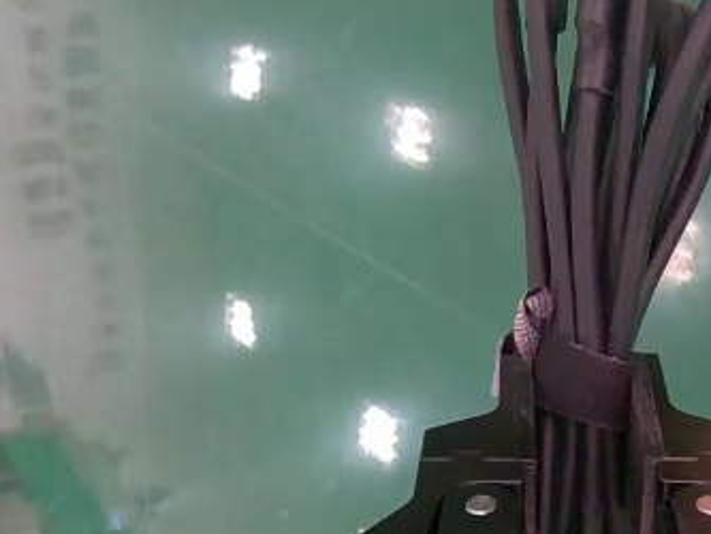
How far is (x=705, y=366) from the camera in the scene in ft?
1.418

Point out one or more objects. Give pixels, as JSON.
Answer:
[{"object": "cable", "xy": [596, 167]}]

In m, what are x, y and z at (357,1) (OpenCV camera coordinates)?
(0.005, -0.171, 0.635)

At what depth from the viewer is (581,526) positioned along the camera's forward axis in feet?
0.493

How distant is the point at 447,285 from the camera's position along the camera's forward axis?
0.604m

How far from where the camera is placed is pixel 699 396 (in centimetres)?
43.8

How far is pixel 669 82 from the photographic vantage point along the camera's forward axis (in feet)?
0.471

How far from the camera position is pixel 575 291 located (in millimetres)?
148

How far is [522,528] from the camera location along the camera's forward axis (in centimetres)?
11.4

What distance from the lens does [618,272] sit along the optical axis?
146 millimetres
